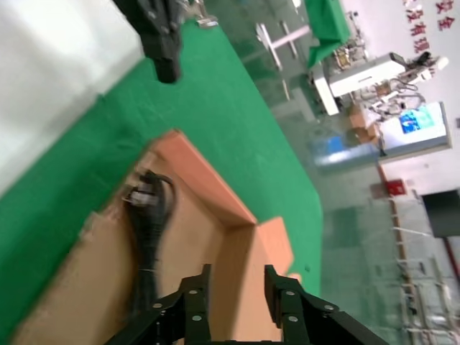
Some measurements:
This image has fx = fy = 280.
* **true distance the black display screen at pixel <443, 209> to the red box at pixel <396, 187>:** 105.7 cm
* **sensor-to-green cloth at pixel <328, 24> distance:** 303.2 cm
